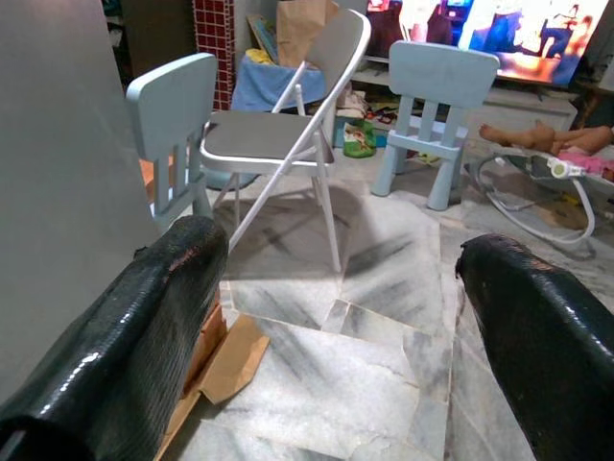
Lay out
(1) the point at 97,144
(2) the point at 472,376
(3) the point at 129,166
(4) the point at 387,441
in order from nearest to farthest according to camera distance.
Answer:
(1) the point at 97,144 → (3) the point at 129,166 → (4) the point at 387,441 → (2) the point at 472,376

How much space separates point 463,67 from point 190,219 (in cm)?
133.4

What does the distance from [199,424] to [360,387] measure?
0.366 meters

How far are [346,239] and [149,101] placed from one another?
2.594 feet

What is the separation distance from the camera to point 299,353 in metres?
0.959

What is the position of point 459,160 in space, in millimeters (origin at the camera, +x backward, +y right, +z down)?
(-1485, 586, -256)

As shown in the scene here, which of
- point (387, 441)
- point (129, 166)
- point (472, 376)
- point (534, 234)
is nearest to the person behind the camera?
point (129, 166)

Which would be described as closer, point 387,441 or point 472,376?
point 387,441

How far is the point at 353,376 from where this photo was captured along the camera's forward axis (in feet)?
3.021

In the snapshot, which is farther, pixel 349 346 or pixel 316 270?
pixel 316 270

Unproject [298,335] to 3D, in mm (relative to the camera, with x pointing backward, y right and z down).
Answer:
(-999, -22, 280)

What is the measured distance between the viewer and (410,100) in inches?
53.50

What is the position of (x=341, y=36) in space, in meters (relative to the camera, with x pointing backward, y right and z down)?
(-0.997, 0.088, -0.496)

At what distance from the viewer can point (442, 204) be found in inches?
59.43

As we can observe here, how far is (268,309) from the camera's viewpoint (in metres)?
1.058

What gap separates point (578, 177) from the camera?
1.305m

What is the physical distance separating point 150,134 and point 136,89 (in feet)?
0.312

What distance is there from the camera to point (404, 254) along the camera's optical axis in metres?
1.292

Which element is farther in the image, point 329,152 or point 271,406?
point 329,152

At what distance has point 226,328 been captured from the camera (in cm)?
98.2

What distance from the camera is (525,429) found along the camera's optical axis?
76 millimetres

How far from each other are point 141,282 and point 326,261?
1.173 meters

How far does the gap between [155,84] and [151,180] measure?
23.2 centimetres
